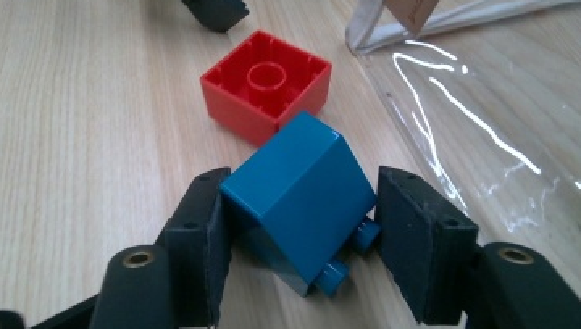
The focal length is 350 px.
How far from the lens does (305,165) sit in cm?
7.8

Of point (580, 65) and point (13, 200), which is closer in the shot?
point (13, 200)

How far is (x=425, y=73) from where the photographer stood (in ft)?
0.484

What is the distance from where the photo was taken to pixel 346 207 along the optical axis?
8.4 cm

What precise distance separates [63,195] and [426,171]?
0.123 metres

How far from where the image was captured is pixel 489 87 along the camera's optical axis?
0.472 feet

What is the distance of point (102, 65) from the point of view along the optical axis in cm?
14.7

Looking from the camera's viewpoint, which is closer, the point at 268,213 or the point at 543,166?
the point at 268,213

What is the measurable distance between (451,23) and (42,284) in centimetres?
18.3

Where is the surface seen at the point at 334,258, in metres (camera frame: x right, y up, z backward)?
(0.010, -0.022, -0.083)

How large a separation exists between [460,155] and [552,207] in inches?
1.24

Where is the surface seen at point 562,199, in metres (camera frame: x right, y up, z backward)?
(0.089, -0.011, -0.118)

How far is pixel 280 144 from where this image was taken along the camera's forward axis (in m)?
0.083

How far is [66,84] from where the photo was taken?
14.0 cm

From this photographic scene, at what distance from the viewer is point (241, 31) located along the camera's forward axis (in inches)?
6.35

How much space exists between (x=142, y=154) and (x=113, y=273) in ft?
0.237

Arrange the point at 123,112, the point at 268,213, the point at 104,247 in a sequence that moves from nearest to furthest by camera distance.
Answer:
the point at 268,213 < the point at 104,247 < the point at 123,112
